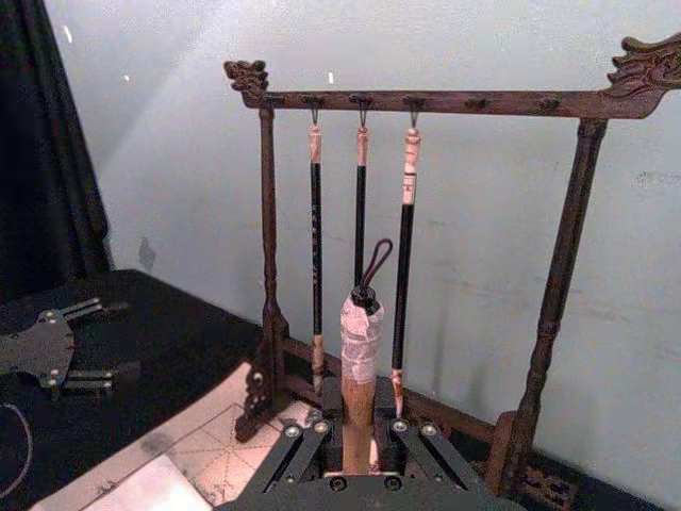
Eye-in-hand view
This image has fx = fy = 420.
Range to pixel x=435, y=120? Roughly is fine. 399 mm
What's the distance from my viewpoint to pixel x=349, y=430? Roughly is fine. 152 mm
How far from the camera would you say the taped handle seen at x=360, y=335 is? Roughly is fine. 132 mm
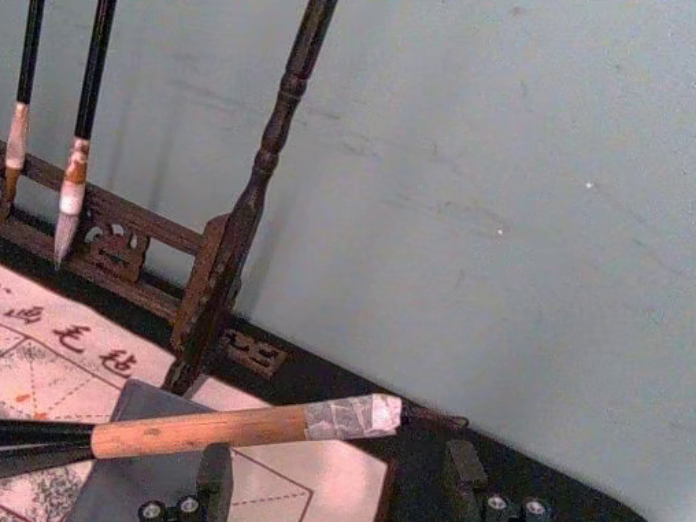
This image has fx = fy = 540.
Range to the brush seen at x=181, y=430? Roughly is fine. 188 mm
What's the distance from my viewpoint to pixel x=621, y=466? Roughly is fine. 432 mm
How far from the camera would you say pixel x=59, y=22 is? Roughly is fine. 420 mm
